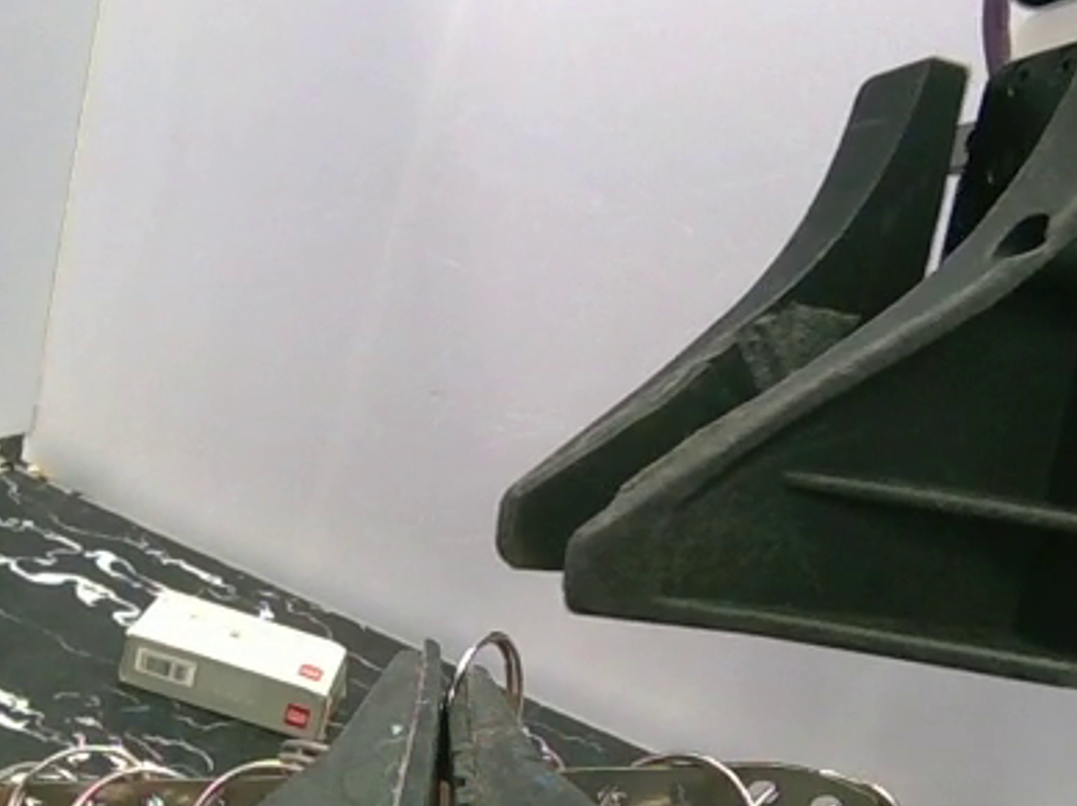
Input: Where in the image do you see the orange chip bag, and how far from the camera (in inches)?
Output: I can't answer that: there isn't an orange chip bag in the photo.
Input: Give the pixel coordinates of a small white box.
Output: x=233, y=660
